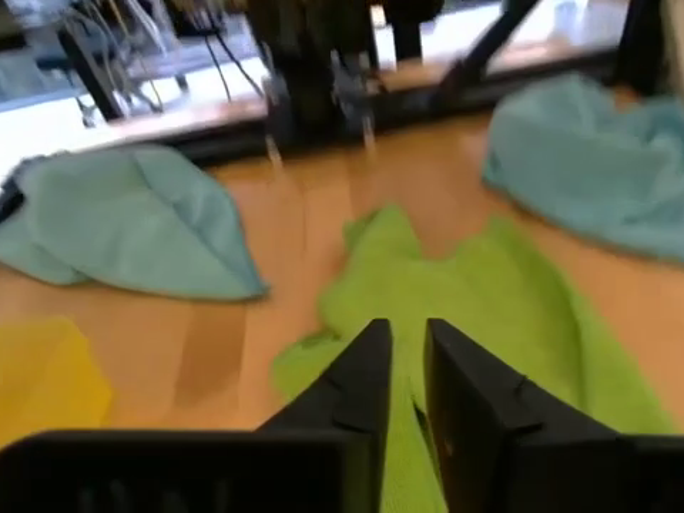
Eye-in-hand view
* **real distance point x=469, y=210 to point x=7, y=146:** 321.3 cm.
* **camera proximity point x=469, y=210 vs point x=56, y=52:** Point x=469, y=210.
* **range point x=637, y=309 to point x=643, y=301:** 0.9 cm.
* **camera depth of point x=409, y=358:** 30.4 cm.
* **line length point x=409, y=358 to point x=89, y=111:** 314.6 cm.
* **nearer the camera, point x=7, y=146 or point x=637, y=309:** Point x=637, y=309.
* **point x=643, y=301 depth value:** 30.2 cm.
